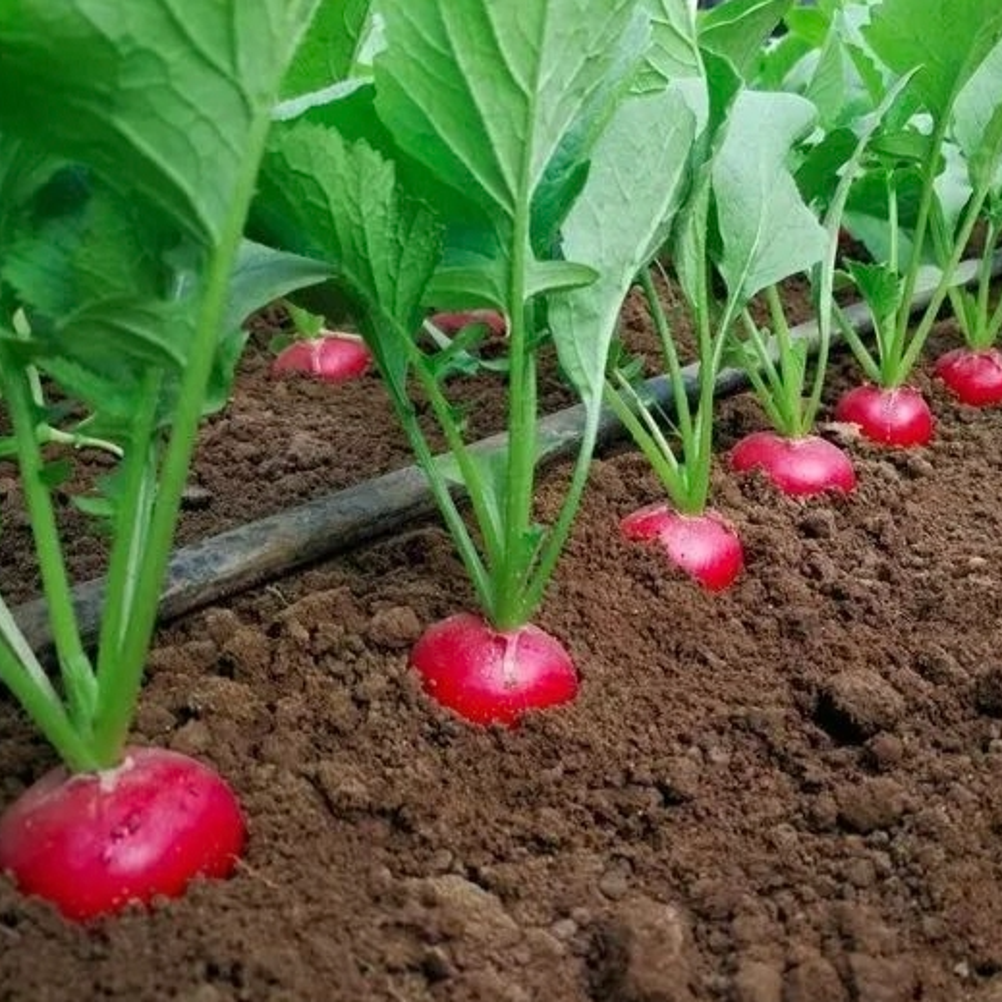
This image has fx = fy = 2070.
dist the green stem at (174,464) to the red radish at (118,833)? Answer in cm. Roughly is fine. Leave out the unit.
5
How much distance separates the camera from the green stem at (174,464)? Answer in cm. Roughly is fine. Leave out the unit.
29
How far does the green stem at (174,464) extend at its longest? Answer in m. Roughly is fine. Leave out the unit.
0.10
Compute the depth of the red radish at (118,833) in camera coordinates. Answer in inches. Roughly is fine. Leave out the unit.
12
